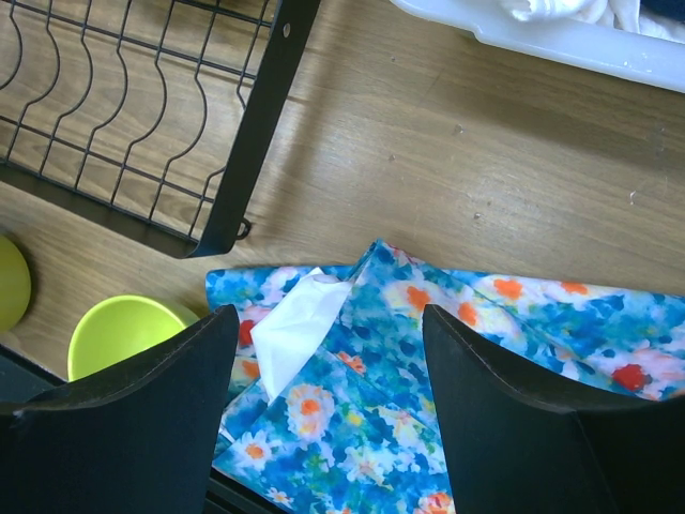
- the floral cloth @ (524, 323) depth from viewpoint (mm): 275
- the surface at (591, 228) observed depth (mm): 269
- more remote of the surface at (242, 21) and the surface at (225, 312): surface at (242, 21)
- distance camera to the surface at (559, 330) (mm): 273
